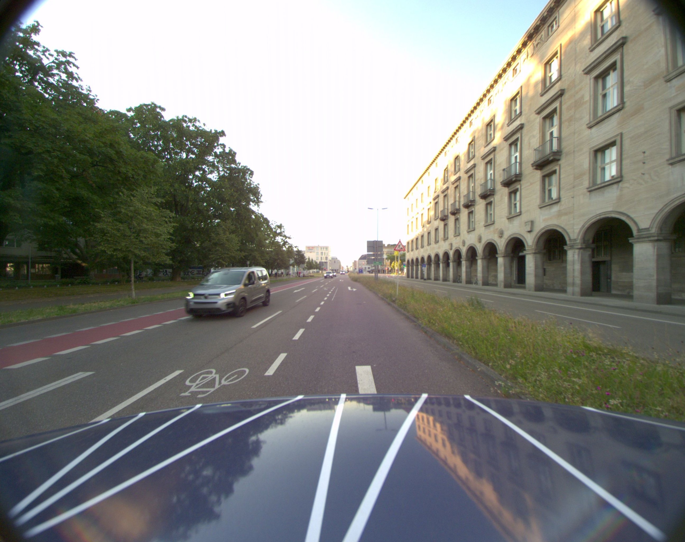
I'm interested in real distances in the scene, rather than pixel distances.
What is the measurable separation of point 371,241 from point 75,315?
81.0 feet

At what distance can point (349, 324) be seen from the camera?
24.8 feet

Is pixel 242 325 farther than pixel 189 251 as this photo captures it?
No

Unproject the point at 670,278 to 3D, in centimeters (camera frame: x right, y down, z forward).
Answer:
(1826, 28, 1343)

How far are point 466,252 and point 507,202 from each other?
848 cm

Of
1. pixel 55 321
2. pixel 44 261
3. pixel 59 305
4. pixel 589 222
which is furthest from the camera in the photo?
pixel 44 261

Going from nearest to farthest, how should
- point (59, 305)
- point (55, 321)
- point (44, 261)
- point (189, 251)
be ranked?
point (55, 321) < point (59, 305) < point (189, 251) < point (44, 261)

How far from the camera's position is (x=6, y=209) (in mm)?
9906

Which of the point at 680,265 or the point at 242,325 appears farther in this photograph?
the point at 680,265

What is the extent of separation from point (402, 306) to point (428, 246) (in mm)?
37362

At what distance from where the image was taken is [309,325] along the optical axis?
7624mm

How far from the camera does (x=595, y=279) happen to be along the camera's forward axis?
58.4 ft

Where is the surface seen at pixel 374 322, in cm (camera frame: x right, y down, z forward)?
(97, 157, 771)

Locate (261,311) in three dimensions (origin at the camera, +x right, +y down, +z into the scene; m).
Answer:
(-3.61, 1.65, 10.59)

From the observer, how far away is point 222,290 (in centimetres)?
839

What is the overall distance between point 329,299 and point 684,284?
19.2 metres

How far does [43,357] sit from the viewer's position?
202 inches

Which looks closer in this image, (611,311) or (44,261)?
(611,311)

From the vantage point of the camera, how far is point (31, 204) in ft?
34.6

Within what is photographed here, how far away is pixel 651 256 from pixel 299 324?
55.3 ft

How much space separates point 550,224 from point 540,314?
1128 cm

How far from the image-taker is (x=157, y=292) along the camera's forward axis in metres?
20.2

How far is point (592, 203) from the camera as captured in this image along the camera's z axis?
14278 millimetres
